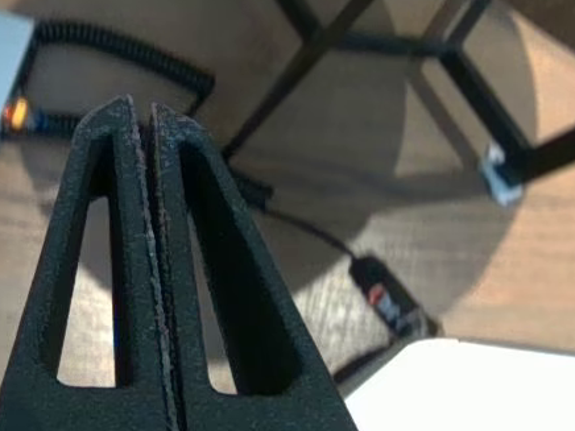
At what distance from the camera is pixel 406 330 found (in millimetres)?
604

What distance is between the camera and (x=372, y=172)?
0.858 metres

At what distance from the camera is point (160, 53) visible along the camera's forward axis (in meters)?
0.803

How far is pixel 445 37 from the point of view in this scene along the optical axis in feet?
2.913

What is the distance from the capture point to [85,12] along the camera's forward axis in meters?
0.799

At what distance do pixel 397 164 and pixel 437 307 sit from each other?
0.453ft

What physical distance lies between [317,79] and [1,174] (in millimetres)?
322

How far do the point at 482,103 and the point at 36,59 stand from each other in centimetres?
41.7

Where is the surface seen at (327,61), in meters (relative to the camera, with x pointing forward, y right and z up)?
(0.876, 0.036, 0.154)

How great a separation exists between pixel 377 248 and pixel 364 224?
2.5 cm

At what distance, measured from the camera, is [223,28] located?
2.771 feet

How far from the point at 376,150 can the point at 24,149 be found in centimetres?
33.6

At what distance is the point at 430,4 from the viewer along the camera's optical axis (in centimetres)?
92.9

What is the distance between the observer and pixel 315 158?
2.765 ft

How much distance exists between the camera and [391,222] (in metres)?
0.851

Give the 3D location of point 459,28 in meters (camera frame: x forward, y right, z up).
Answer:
(0.888, 0.160, 0.184)

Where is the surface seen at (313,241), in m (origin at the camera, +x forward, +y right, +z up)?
(0.824, 0.019, -0.023)
